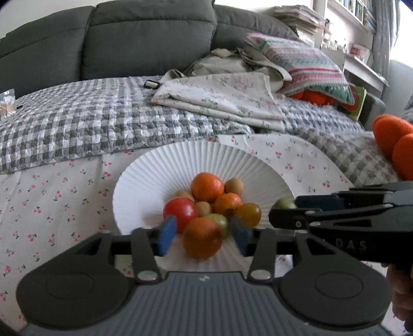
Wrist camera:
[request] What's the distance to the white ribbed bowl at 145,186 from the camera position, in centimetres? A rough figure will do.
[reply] Around 23 cm
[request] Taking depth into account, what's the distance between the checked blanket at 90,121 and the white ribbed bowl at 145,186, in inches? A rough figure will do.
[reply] Around 8 in
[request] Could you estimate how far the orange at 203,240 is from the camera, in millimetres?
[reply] Around 148 mm
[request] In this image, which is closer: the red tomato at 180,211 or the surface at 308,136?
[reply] The red tomato at 180,211
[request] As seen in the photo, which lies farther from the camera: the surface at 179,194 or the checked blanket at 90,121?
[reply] The checked blanket at 90,121
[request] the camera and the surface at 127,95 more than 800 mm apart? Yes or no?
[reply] No
